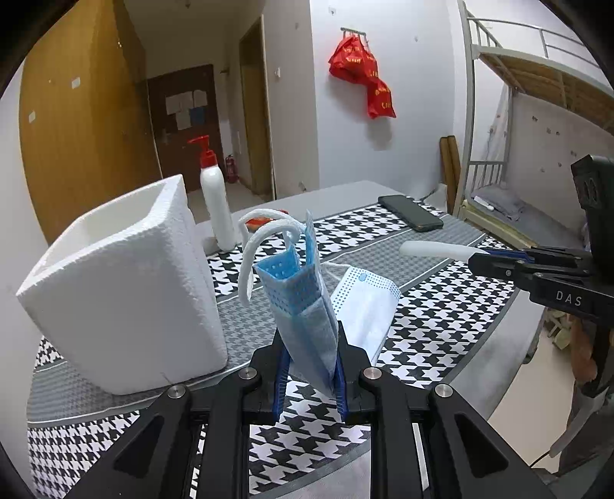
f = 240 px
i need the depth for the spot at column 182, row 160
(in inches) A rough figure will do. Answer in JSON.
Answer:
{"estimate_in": 120}
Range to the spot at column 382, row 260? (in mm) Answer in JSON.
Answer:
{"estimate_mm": 353}
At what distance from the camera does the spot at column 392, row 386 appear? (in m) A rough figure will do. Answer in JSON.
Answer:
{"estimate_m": 0.07}
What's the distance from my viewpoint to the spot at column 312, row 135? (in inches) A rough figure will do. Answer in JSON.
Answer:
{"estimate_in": 51}
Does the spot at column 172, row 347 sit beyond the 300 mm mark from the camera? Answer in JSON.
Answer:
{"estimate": false}
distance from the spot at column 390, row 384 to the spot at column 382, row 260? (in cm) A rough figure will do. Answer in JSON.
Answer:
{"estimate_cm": 30}
